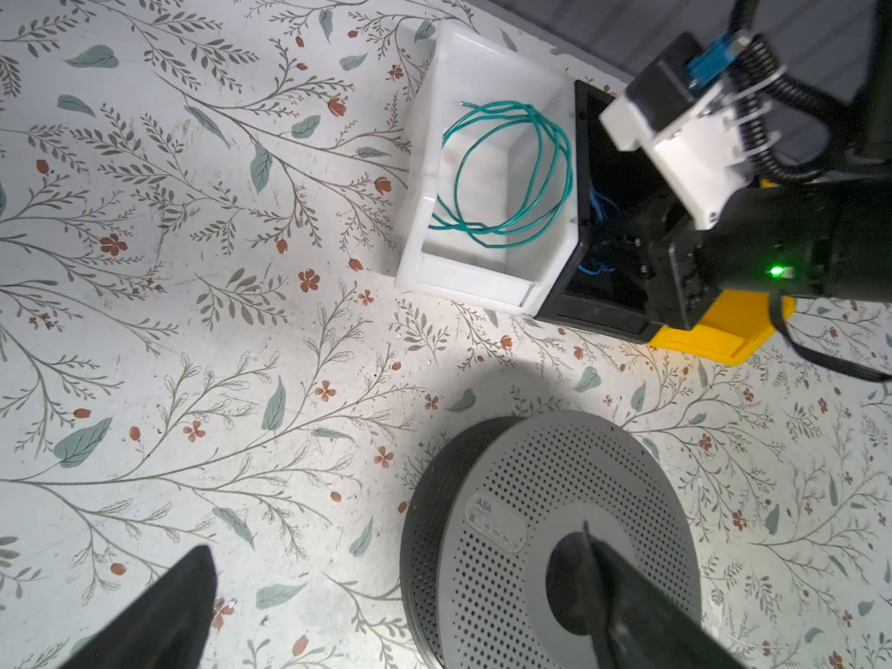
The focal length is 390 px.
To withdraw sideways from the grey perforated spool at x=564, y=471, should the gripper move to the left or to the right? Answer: left
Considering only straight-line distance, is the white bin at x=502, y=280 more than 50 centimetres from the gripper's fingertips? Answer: no
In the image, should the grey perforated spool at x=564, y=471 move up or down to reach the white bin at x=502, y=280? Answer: up
